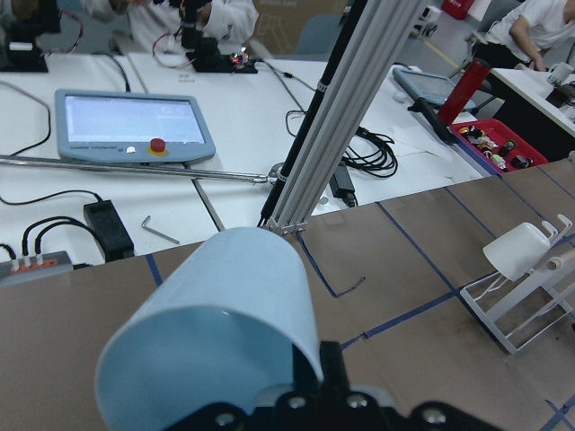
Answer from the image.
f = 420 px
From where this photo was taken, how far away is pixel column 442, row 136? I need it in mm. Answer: around 1350 millimeters
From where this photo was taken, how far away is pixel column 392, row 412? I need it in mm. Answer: around 114 millimeters
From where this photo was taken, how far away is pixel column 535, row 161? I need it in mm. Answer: around 1398 millimeters
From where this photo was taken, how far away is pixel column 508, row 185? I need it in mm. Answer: around 1117 millimeters
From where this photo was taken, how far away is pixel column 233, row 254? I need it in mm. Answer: around 172 millimeters
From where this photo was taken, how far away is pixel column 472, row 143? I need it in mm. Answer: around 1342 millimeters
